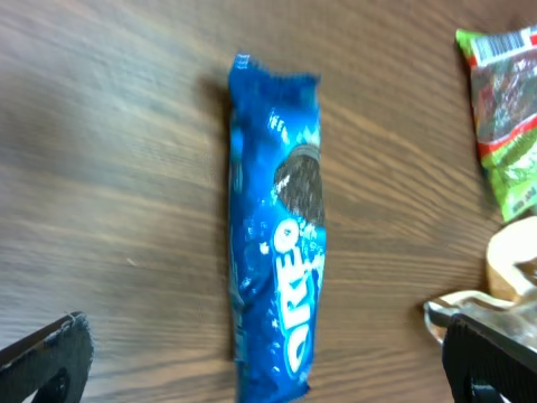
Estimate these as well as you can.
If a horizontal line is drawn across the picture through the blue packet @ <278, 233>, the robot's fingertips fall below it.
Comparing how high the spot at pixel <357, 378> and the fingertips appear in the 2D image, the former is lower.
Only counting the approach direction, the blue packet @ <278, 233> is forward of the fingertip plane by 0.088 metres.
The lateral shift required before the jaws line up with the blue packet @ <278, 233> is 0.005 metres to the right.
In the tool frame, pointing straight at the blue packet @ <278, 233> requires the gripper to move down.
